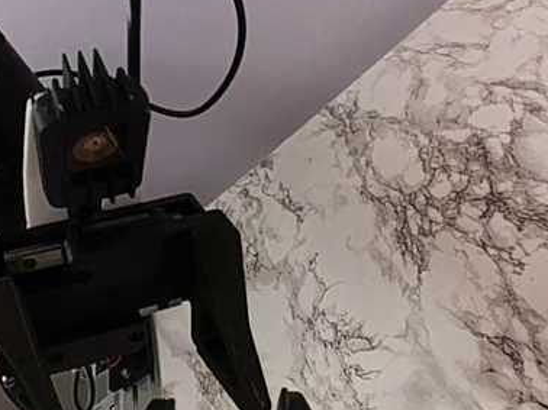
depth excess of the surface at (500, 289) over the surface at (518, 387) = 6.0cm
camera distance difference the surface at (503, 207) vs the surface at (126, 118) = 25.9cm
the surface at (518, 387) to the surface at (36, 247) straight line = 30.8cm
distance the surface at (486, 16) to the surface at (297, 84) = 30.3cm
